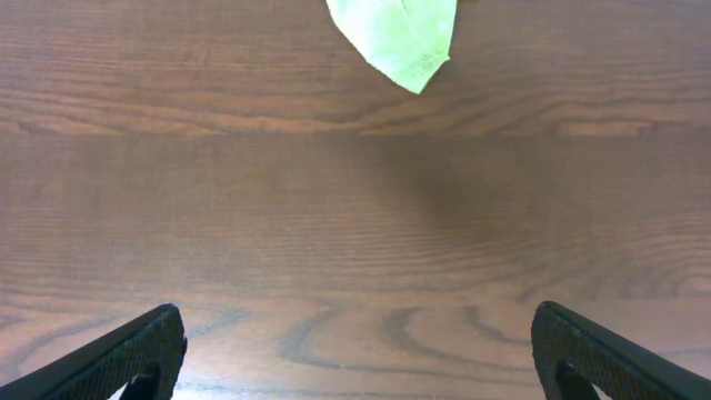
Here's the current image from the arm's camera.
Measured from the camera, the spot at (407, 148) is 38.6cm away.
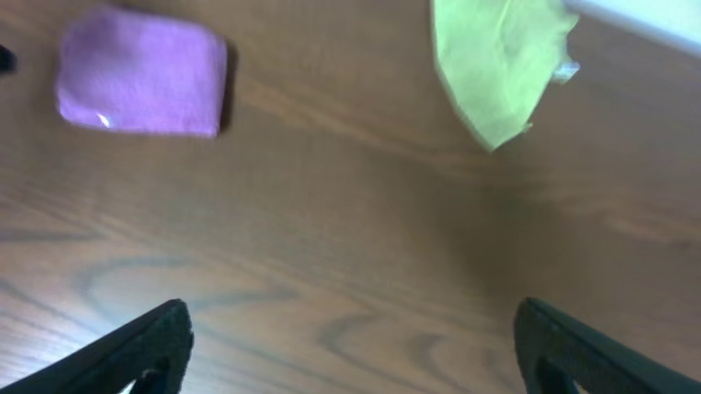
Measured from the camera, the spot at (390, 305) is 36.7cm away.
